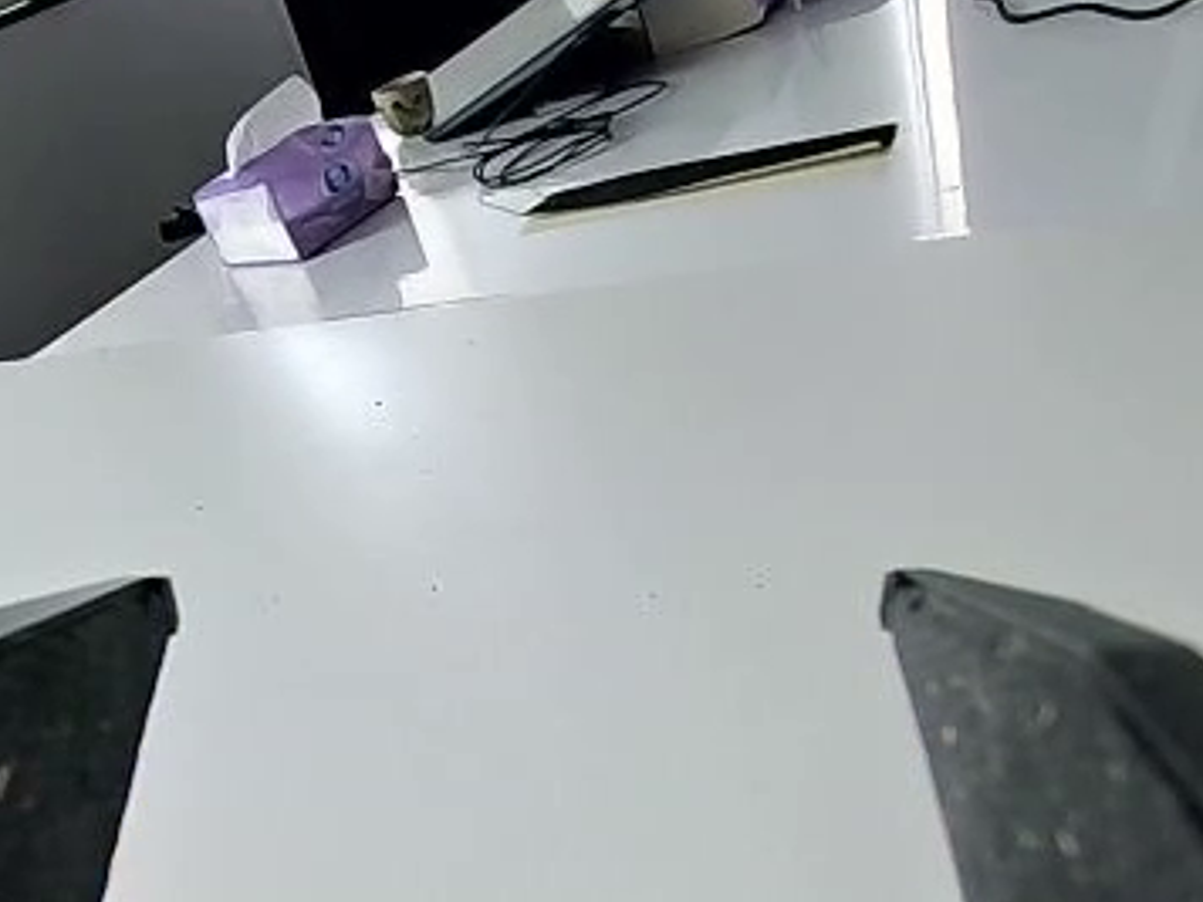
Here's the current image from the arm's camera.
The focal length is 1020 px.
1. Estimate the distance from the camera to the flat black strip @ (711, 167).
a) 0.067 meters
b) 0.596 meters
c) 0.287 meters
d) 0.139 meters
b
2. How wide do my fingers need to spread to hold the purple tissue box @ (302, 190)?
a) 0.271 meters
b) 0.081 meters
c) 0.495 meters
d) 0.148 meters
b
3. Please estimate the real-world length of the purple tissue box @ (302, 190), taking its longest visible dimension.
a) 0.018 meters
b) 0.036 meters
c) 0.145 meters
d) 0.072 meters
c
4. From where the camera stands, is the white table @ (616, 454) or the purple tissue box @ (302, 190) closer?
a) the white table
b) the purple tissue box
a
